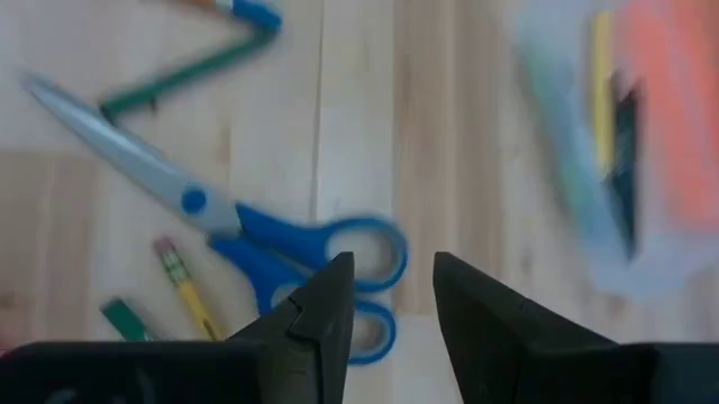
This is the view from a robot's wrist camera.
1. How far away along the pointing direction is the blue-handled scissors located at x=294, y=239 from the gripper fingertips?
0.059 m.
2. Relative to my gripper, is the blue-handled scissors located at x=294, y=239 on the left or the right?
Left.
